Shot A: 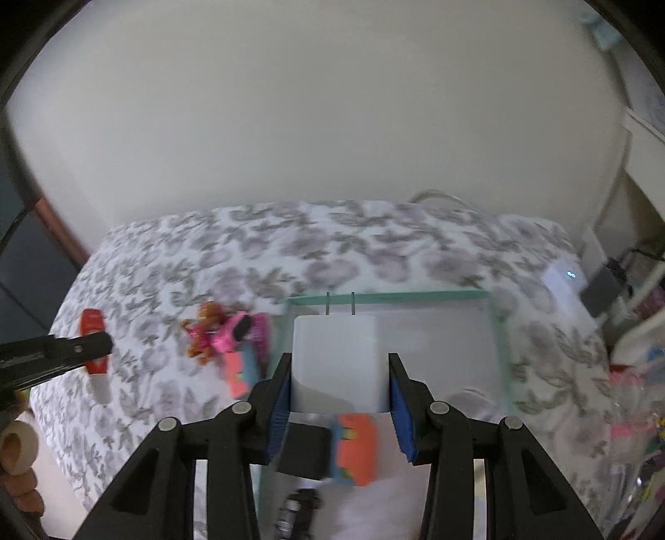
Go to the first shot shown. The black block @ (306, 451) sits 0.19 meters from the camera.
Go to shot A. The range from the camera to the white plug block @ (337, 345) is 0.10 meters.
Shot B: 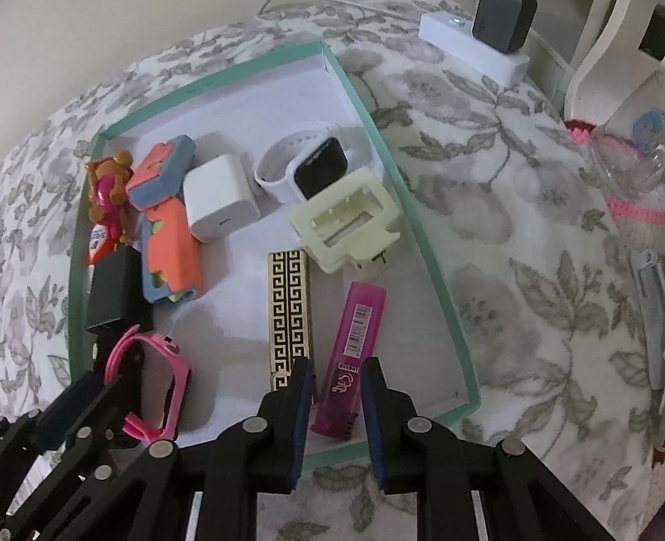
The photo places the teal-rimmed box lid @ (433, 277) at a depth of 0.15 meters.
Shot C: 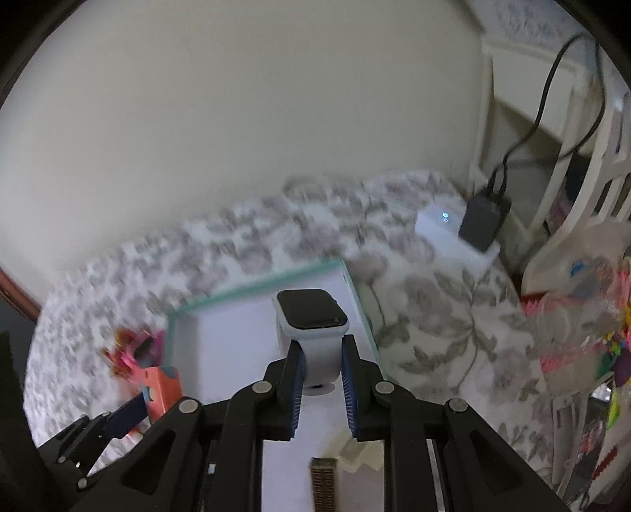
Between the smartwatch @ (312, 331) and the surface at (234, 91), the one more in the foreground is the smartwatch @ (312, 331).
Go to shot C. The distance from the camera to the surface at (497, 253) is 0.24 meters.
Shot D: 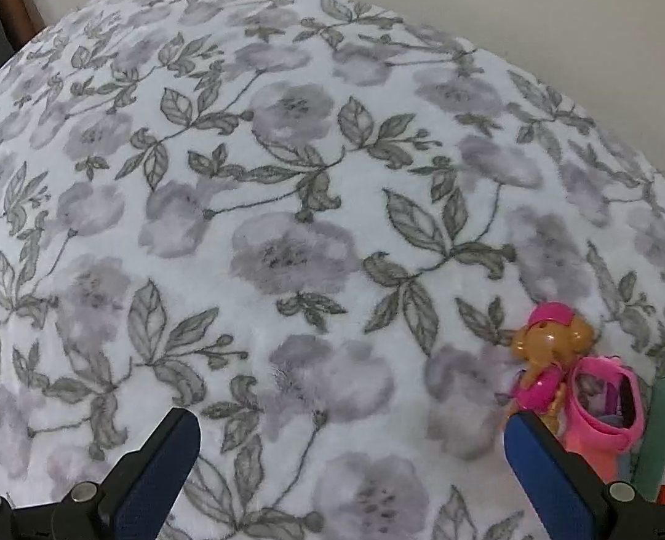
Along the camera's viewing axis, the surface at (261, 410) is 0.19 meters out.
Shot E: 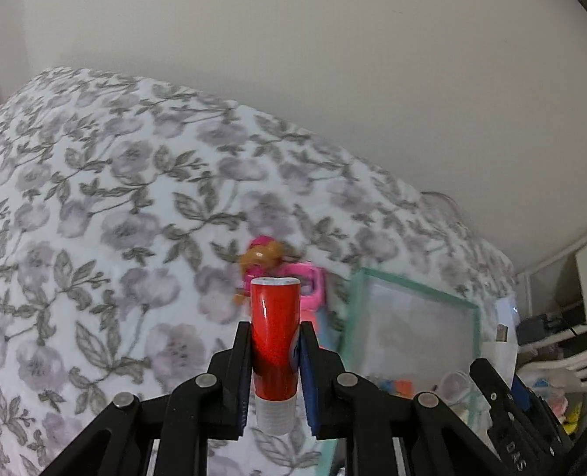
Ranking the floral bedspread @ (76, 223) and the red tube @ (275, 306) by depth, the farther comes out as the floral bedspread.
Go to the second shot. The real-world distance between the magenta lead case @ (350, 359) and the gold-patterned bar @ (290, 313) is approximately 0.04 meters.
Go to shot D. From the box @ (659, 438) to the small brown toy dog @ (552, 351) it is 0.12 meters.
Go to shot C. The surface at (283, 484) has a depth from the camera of 0.17 meters.
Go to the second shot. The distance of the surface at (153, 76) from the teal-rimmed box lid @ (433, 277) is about 0.40 meters.
